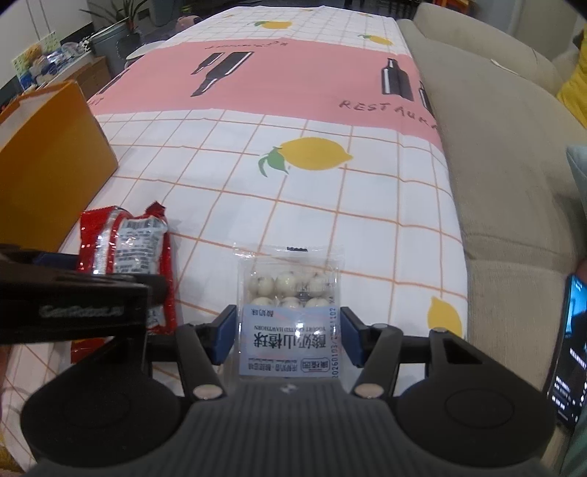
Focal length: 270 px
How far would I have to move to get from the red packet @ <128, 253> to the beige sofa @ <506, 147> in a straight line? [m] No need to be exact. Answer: approx. 0.42 metres
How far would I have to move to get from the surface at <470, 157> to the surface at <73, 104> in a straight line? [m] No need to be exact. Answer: approx. 0.40 metres
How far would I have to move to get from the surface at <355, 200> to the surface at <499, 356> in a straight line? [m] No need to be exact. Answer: approx. 0.17 metres
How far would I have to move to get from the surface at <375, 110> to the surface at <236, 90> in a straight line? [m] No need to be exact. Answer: approx. 0.17 metres
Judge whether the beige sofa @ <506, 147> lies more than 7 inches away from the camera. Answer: yes
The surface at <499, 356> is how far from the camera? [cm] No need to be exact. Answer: approx. 15 centimetres
